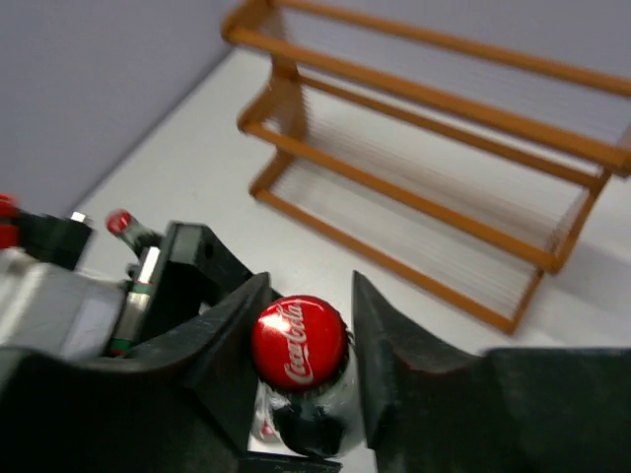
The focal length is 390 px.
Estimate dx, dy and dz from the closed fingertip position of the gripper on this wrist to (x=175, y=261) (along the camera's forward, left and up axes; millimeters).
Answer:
(12, 56, 7)

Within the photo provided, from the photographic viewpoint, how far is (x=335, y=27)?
504mm

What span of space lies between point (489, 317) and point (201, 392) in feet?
1.787

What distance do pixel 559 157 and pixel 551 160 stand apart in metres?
0.054

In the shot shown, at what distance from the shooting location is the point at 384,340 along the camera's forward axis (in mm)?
83

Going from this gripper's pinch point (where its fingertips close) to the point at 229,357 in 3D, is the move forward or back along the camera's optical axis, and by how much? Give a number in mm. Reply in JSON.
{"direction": "back", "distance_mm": 59}

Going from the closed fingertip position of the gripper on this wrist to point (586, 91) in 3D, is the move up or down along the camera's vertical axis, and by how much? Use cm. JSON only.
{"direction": "up", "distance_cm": 16.6}

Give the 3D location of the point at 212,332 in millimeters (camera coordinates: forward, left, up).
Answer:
(88, 25, -22)

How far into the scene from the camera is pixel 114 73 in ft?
2.534

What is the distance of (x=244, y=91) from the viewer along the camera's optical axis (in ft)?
2.925

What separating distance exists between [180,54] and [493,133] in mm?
709

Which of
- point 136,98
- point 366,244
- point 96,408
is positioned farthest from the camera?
point 136,98

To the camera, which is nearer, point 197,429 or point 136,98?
point 197,429

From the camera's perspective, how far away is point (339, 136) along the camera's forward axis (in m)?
0.753

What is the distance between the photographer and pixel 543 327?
543 mm

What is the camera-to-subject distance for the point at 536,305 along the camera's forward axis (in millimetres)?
558

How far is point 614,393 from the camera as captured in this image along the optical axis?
0.103ft

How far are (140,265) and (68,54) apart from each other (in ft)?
2.401

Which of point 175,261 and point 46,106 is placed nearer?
point 175,261

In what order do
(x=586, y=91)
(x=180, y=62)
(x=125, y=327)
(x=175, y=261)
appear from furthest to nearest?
(x=180, y=62)
(x=586, y=91)
(x=175, y=261)
(x=125, y=327)

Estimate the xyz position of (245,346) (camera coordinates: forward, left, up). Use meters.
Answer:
(0.105, 0.021, -0.030)

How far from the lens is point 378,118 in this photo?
0.755 m

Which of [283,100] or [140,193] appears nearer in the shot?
[283,100]

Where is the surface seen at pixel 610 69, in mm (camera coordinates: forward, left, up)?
(527, -394, 227)

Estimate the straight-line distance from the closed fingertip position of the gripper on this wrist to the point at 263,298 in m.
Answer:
0.023

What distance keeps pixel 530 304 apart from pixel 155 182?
0.726 meters

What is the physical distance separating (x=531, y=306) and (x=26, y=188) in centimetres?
89.9
